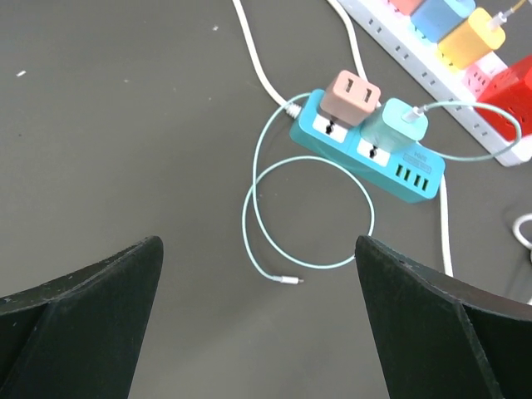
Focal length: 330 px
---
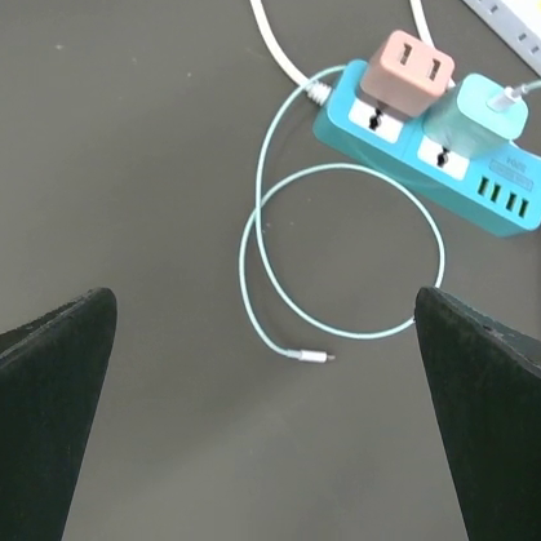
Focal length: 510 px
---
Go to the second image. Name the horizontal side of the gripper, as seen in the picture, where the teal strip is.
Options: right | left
right
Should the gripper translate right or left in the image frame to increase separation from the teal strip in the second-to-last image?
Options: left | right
left
